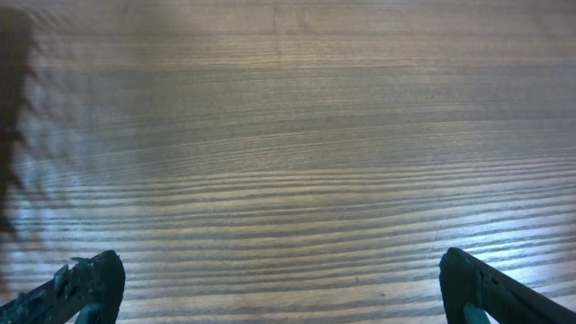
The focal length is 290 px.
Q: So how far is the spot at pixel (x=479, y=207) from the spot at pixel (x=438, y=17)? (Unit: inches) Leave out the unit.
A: 10.5
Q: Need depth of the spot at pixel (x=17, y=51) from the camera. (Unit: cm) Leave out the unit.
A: 27.2
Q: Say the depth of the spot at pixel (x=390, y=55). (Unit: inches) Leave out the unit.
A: 13.1
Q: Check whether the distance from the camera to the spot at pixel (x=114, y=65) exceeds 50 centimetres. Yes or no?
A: No.
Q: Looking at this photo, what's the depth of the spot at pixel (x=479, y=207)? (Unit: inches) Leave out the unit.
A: 9.9
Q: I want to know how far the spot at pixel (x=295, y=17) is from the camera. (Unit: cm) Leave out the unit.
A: 34.6
